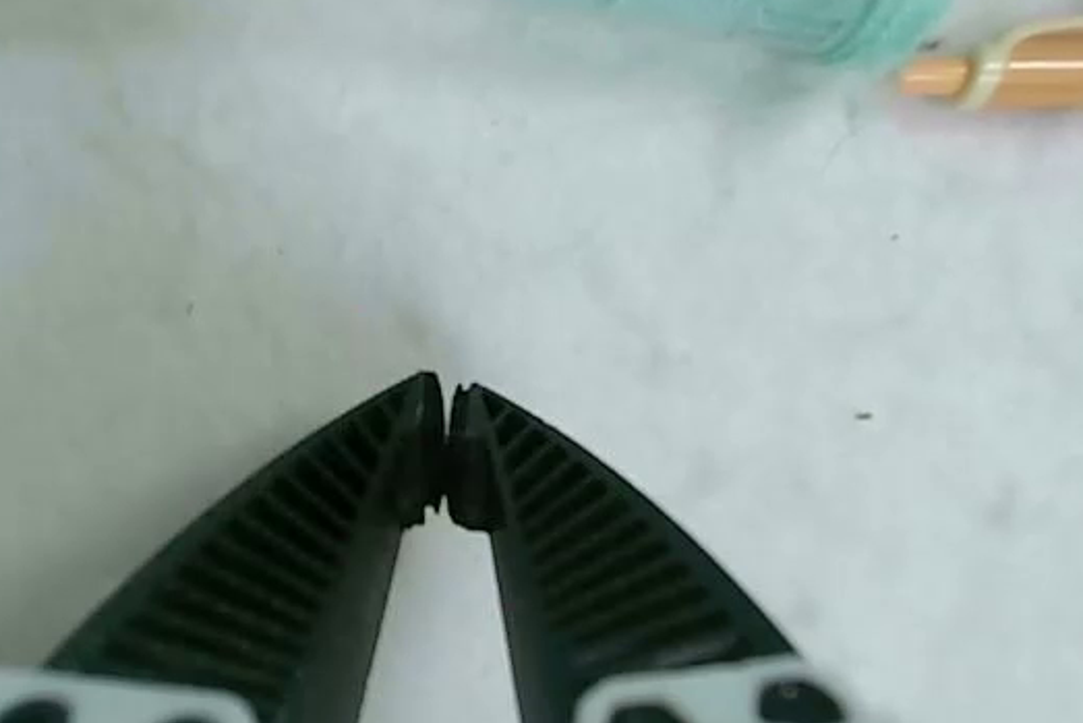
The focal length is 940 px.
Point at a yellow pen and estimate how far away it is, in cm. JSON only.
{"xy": [1042, 61], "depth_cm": 17.6}
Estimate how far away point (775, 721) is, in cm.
7.8
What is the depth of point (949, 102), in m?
0.190
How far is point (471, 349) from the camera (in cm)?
18.2
